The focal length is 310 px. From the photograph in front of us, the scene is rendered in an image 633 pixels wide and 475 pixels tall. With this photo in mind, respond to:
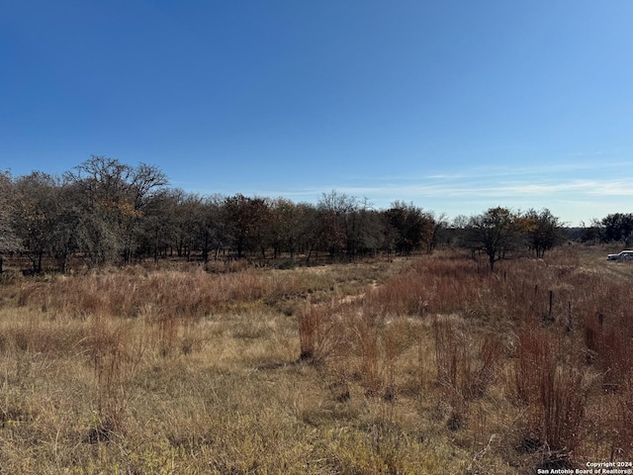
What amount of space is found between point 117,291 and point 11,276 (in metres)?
11.1

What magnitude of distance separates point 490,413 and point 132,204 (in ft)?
97.5

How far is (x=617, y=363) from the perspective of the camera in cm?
482

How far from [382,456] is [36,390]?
4.13 meters

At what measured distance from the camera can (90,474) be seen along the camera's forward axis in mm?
2428

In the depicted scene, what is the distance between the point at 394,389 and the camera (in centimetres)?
452

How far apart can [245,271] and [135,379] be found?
53.4ft

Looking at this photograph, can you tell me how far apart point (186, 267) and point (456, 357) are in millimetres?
23537

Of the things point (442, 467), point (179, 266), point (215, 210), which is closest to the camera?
point (442, 467)

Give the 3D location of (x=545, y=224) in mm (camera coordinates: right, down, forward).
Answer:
(29389, -1714, 39469)

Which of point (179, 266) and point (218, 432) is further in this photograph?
point (179, 266)

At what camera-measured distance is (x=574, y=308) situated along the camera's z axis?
9961 mm

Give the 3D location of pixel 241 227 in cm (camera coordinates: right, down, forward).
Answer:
(-822, -114, 3384)

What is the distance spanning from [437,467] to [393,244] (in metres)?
44.6

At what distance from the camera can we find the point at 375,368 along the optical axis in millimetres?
4812

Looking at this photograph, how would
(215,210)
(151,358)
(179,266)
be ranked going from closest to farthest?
(151,358)
(179,266)
(215,210)

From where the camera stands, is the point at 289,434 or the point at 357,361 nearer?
the point at 289,434

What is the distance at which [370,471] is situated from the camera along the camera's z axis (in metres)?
2.52

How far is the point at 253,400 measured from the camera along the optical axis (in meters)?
3.92

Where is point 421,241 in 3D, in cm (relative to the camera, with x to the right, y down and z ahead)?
(1645, 70, 4803)

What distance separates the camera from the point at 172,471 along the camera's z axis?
2447 mm

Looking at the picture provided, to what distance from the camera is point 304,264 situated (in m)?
31.3

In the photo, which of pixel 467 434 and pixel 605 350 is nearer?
pixel 467 434
